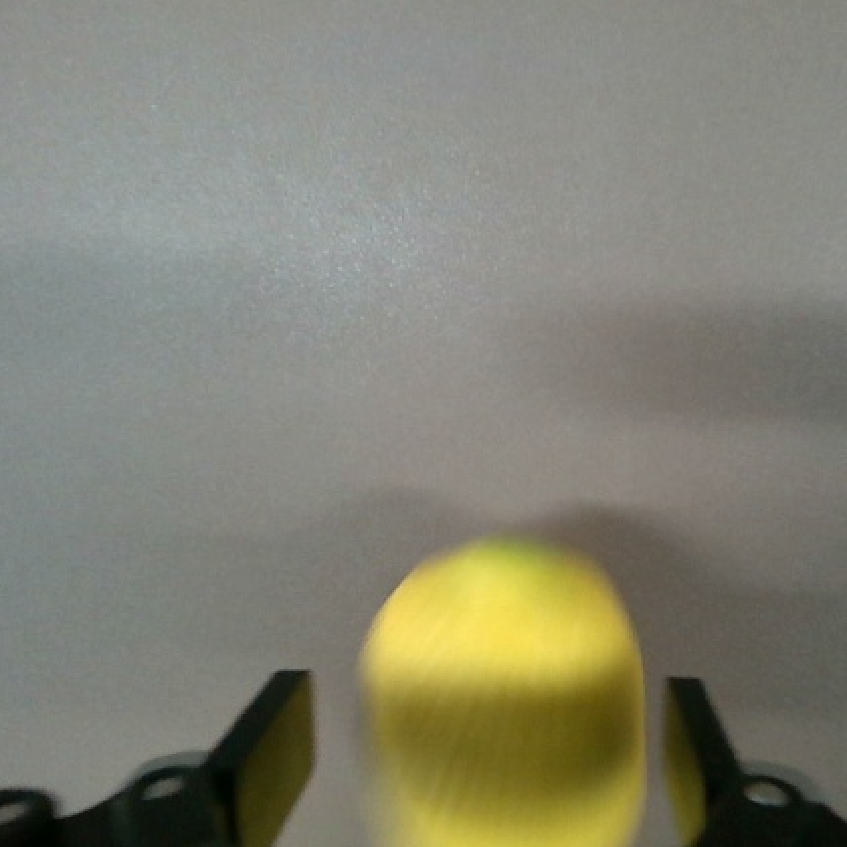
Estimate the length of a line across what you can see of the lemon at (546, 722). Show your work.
True span ≈ 6.6 cm
Edges: (365, 722), (646, 722)
Apparent span = 646 - 365 = 281 px
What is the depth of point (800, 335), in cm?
20.1
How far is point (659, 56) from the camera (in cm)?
19.2
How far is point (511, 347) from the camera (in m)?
0.21
